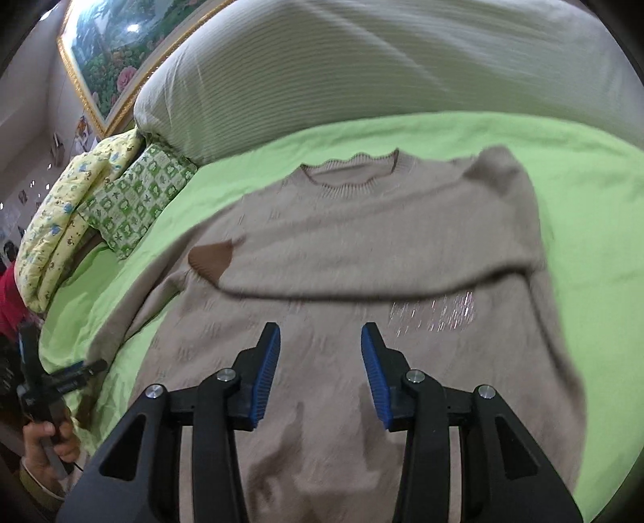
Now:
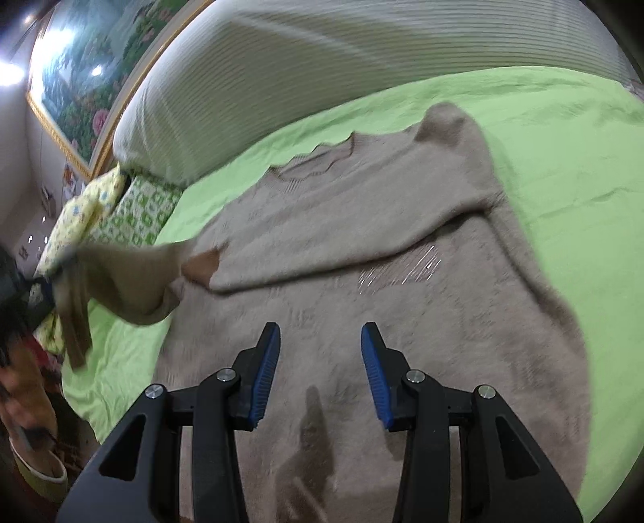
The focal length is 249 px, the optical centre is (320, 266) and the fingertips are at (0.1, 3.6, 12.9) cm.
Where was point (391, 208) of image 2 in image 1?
[432, 245]
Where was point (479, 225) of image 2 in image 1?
[518, 286]
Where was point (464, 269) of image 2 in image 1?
[498, 328]
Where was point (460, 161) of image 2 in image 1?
[508, 214]
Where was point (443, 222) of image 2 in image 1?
[486, 275]
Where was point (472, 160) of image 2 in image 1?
[521, 216]
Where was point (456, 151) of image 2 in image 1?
[504, 201]
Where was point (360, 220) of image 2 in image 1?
[397, 250]
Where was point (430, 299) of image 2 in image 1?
[462, 350]
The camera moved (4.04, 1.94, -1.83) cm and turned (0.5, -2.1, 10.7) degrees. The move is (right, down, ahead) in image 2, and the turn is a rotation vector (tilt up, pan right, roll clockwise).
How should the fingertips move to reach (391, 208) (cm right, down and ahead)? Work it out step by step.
Same point in image 1: (432, 245)
Lens distortion: too large to triangulate
Estimated depth ≈ 24.2 cm
Right of the camera ≈ 7.3 cm
Down from the camera ≈ -5.9 cm
Offset = (right, down, depth) - fingertips = (7.3, -5.9, 24.2) - (0.1, 3.6, 12.9) = (7.2, -9.5, 11.3) cm
If I closed now, would that point be between the fingertips? no
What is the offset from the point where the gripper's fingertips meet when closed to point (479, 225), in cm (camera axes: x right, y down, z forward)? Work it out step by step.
Same point in image 1: (518, 286)
Lens distortion: too large to triangulate
Estimated depth ≈ 16.8 cm
Right of the camera ≈ 12.8 cm
Down from the camera ≈ -3.3 cm
Offset = (right, down, depth) - fingertips = (12.8, -3.3, 16.8) - (0.1, 3.6, 12.9) = (12.7, -6.9, 3.9) cm
If I closed now, would that point be between the fingertips? no
